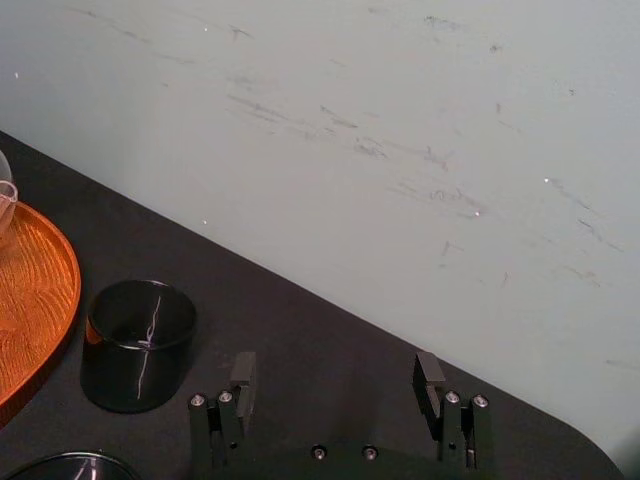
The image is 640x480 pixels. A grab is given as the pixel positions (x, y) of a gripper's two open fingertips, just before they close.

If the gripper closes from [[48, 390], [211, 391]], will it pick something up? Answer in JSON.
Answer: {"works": false, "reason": "slips"}

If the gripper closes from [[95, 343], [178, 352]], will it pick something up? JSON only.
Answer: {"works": false, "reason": "too_narrow"}

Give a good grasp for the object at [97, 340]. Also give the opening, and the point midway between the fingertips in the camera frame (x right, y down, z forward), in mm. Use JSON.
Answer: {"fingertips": [[65, 338], [205, 349]], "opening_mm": 86, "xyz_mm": [-122, 66, 261]}

